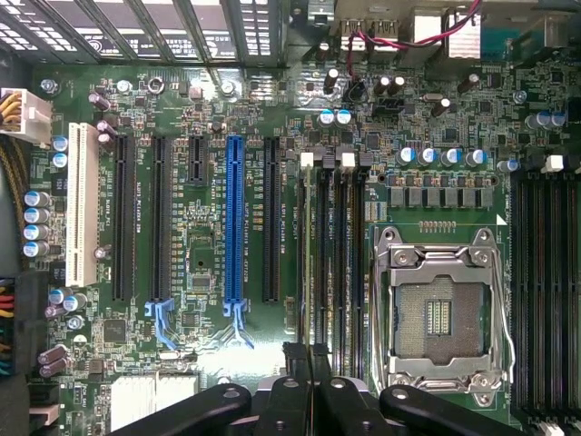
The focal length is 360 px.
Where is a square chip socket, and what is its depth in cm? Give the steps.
Position in the image: (440, 313)
Edges: (441, 392), (444, 244)
Size in pixels = √((444 - 441)² + (392 - 244)²) = 148 px
Actual size ≈ 8.4 cm
Distance from the camera = focal length · actual size / size in pixels = 360 · 8.4 / 148 = 20.4 cm
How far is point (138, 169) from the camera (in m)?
0.20
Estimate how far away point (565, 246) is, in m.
0.21
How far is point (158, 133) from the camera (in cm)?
20.3
